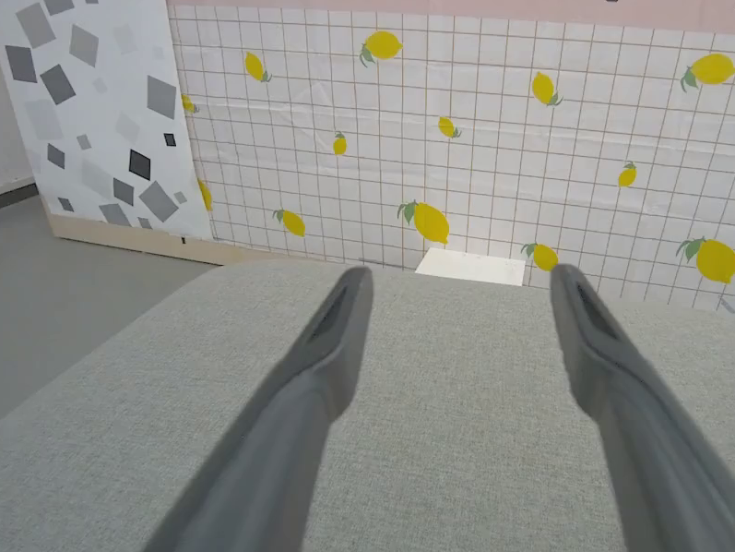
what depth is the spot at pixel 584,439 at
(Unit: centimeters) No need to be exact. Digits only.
27
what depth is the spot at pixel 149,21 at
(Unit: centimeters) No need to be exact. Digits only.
93
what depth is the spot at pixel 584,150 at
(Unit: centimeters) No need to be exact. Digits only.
74
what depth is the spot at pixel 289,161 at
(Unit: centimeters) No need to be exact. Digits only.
97
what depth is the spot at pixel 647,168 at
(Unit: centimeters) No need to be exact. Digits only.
71
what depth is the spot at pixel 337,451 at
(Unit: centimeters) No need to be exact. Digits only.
28
